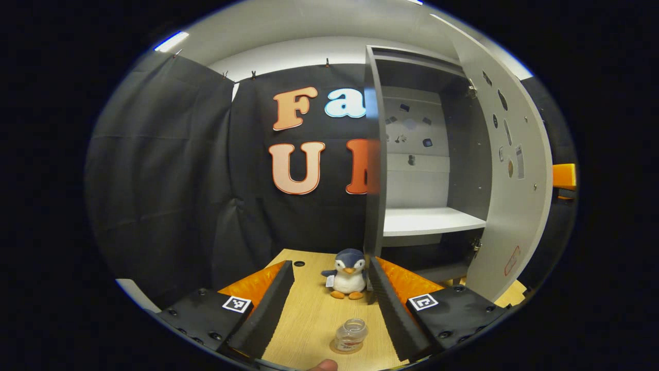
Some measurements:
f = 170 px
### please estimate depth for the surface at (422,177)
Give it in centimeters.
59.7 centimeters

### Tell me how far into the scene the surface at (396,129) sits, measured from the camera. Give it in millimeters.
608 millimeters

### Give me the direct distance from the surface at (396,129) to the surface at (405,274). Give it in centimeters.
65.8 centimeters

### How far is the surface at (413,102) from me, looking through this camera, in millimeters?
579 millimeters

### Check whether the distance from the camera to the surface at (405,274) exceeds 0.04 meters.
Yes

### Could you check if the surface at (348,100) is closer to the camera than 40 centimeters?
No

